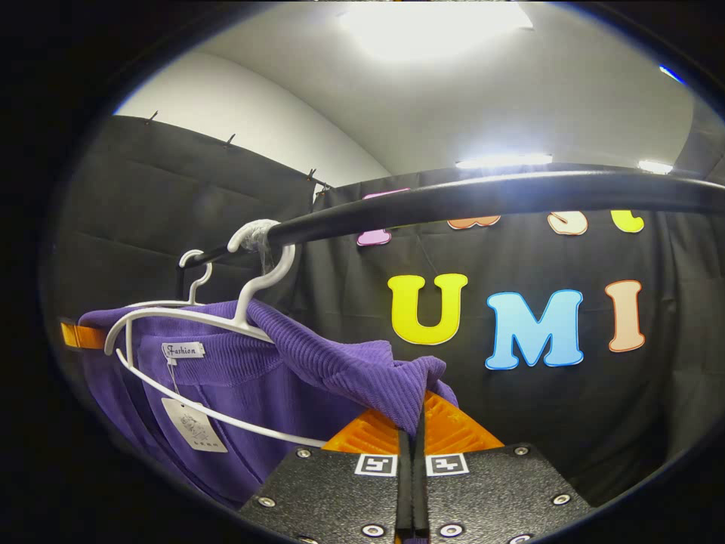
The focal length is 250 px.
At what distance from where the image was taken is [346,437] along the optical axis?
83mm

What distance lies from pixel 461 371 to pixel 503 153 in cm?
286.2

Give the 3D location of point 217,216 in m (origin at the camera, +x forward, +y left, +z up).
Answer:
(1.131, 0.812, 0.338)

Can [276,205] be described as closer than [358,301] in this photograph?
No

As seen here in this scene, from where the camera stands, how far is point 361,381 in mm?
114

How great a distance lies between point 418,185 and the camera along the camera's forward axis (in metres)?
1.054

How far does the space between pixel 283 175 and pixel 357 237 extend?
772 millimetres

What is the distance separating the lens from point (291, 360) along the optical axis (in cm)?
13.8

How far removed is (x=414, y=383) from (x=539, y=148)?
3.082 m

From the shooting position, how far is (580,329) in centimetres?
55.0

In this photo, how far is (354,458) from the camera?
63mm

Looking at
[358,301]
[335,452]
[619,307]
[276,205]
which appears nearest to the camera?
[335,452]

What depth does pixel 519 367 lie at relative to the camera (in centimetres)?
64.0

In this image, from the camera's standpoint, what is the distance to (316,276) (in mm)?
1141

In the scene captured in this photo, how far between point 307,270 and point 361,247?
310mm

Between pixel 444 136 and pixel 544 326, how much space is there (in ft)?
8.757

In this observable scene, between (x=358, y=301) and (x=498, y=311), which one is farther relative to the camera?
(x=358, y=301)

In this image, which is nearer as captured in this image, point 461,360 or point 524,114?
point 461,360

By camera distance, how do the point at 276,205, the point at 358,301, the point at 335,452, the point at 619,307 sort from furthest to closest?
the point at 276,205 → the point at 358,301 → the point at 619,307 → the point at 335,452

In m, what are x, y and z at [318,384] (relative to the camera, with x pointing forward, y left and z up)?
(0.131, 0.030, -0.076)

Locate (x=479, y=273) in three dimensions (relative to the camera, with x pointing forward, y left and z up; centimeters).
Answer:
(81.9, -42.9, -0.3)

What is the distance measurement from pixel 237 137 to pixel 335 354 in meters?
2.280

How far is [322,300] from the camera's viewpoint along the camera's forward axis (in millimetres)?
1114
